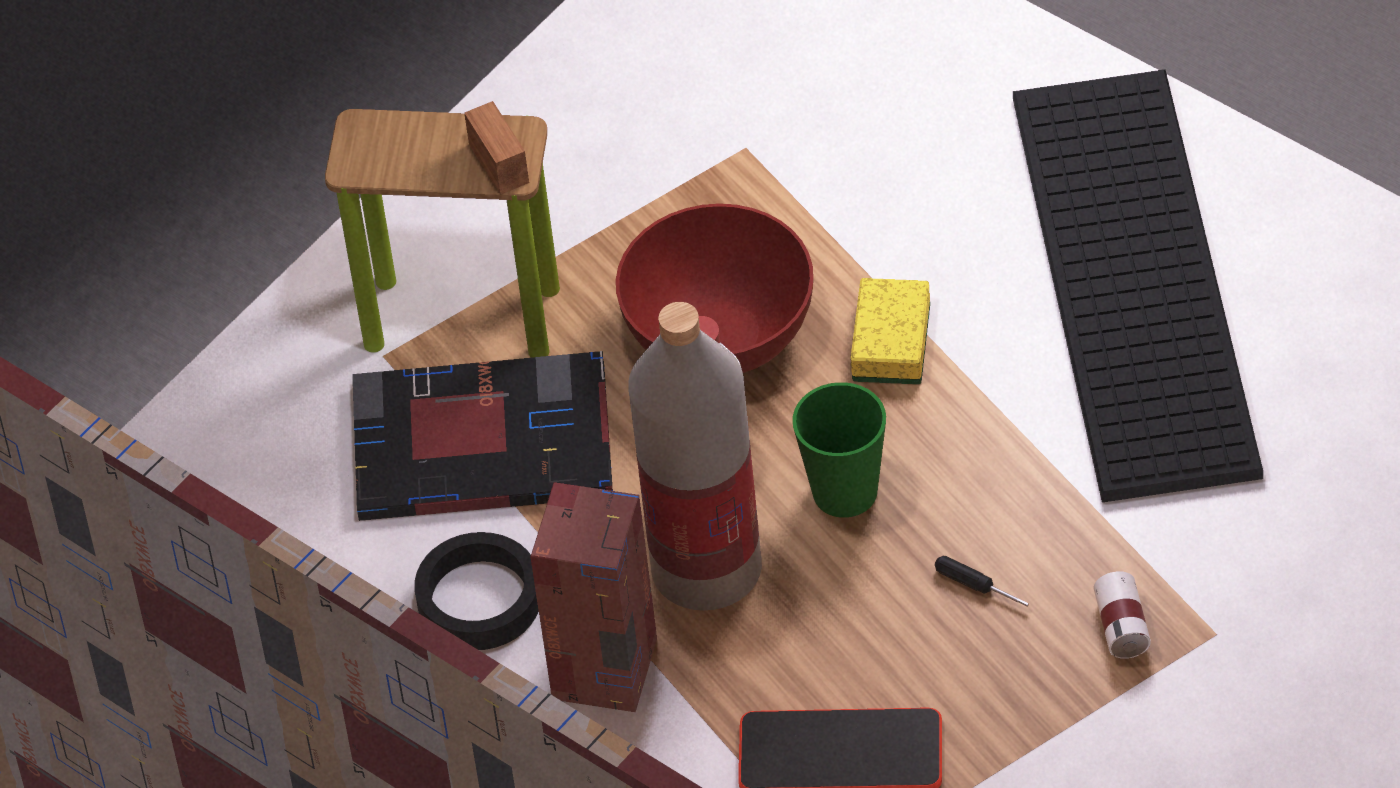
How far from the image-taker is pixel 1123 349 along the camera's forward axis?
15.589 ft

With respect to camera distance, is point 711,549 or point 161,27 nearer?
point 711,549

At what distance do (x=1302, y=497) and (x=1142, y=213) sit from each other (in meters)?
0.309

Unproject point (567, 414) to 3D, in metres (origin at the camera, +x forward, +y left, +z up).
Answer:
(4.752, 0.107, -0.017)

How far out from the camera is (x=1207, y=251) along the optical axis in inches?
189.50

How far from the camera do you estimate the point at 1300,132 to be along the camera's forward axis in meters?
5.775

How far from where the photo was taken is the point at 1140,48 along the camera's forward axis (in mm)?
5858

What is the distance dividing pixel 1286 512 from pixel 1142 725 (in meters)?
0.235

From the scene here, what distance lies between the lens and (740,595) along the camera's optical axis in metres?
4.638

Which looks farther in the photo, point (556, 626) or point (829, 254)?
point (829, 254)

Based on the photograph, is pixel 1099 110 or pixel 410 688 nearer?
pixel 410 688

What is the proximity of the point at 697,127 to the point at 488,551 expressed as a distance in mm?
478

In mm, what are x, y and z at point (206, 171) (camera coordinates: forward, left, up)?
(5841, 489, 221)

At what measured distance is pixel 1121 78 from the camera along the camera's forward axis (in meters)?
4.937

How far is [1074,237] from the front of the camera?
4828 mm

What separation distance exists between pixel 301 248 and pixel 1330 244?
130.8 cm

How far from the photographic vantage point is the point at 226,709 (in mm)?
4193
